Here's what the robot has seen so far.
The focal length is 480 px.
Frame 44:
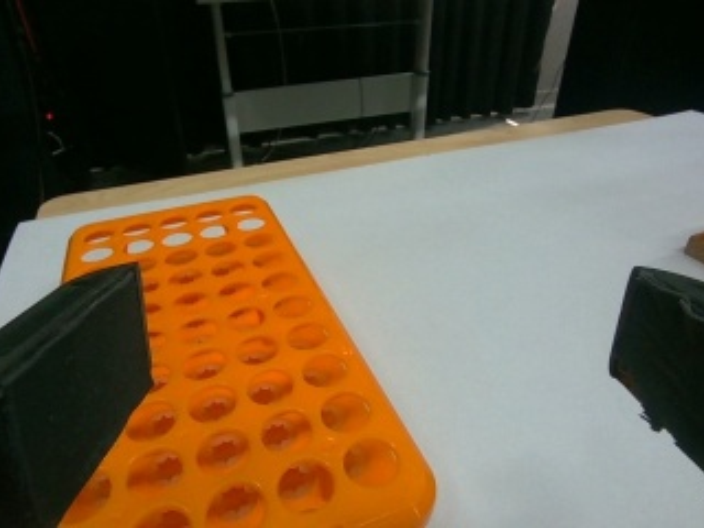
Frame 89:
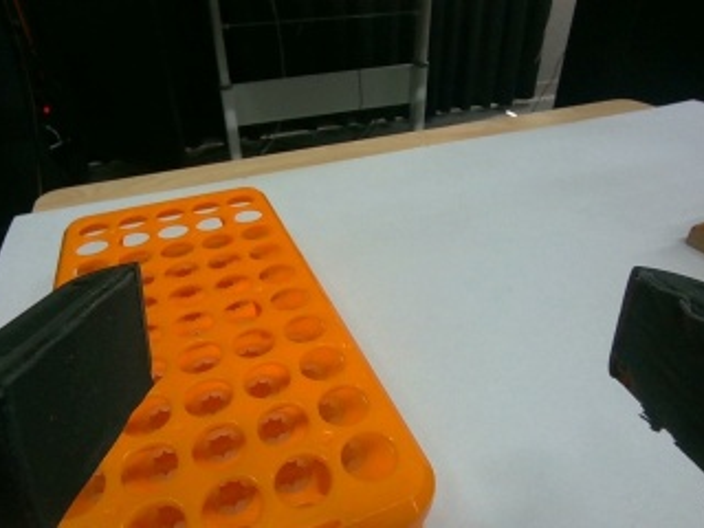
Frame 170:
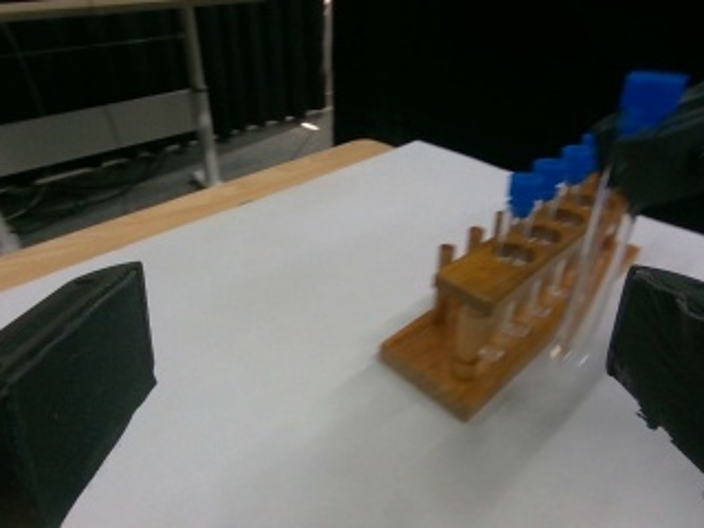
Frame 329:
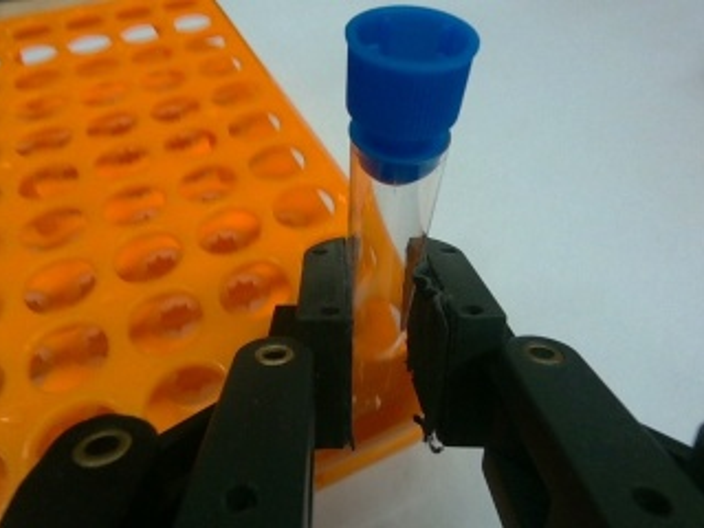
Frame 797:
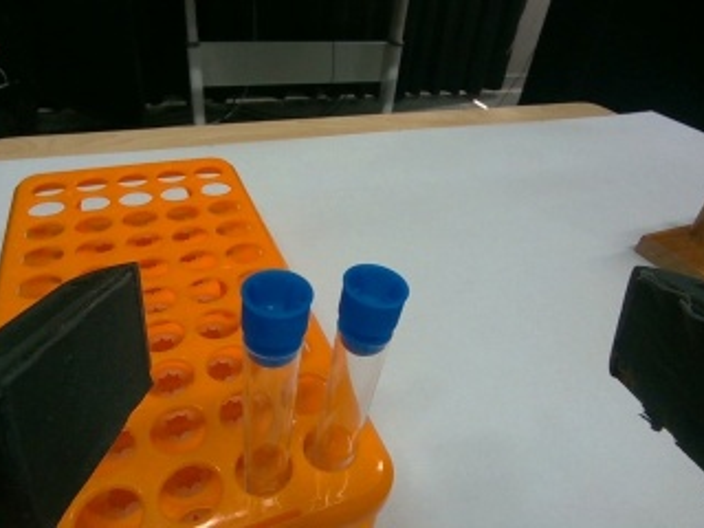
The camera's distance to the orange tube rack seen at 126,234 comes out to twenty-three centimetres.
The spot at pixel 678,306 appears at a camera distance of seven centimetres.
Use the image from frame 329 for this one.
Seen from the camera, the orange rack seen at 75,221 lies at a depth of thirteen centimetres.
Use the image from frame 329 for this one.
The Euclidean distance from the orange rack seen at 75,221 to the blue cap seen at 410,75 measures twelve centimetres.
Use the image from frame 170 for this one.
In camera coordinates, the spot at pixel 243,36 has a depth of two hundred sixteen centimetres.
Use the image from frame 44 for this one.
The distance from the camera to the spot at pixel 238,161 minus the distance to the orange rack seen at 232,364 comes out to one hundred fifty-three centimetres.
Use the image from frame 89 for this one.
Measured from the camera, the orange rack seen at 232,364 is nineteen centimetres away.
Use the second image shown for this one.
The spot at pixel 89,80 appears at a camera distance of one hundred sixty-four centimetres.
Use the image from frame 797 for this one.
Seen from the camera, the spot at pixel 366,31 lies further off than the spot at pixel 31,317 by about two hundred six centimetres.
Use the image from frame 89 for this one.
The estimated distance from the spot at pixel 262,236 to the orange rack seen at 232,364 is eleven centimetres.
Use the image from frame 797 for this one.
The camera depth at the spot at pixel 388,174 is forty-three centimetres.
